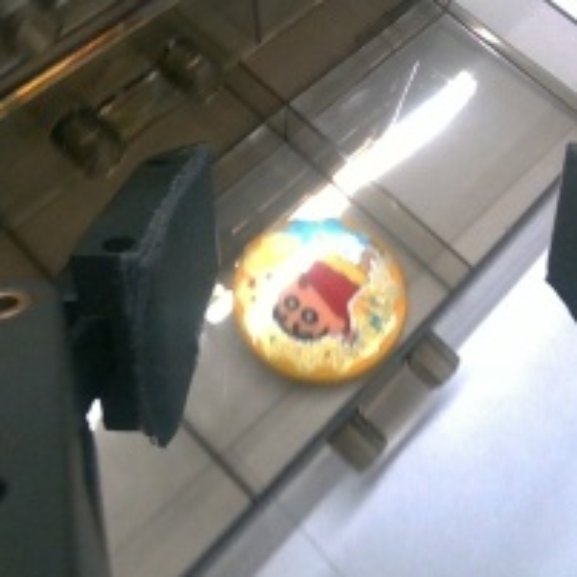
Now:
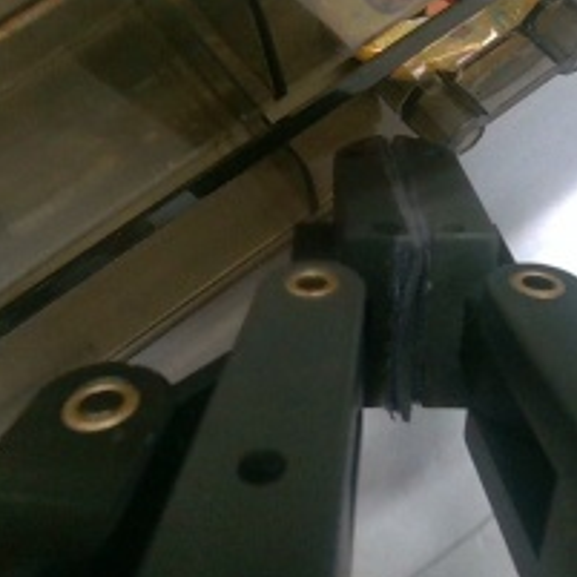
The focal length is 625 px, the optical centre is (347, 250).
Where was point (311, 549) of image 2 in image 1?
on the gripper
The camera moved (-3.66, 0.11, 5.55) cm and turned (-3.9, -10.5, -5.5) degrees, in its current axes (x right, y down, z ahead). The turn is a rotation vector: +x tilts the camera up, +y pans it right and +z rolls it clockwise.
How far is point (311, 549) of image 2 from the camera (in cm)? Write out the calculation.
In image 1: it moves with the camera, so can't triangulate
Depth by eye ≈ 4.5 cm
